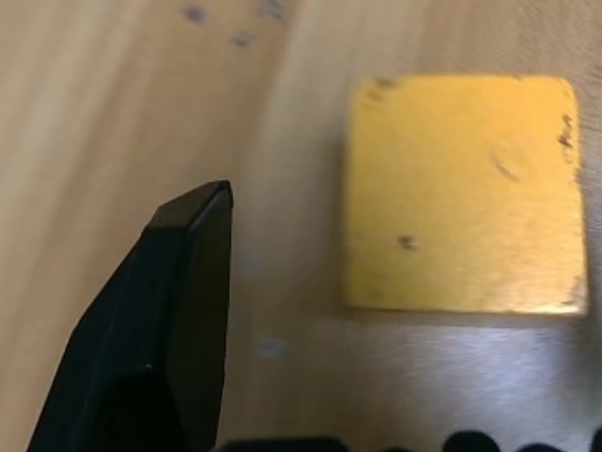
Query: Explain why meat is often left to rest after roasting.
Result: Resting lets the juices settle back through the meat, so less is lost when it is cut.
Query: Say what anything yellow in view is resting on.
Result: a wooden surface
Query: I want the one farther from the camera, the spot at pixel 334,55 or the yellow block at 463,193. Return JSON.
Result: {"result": "spot at pixel 334,55"}
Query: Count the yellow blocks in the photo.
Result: There is one yellow block.
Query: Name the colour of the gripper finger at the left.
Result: black
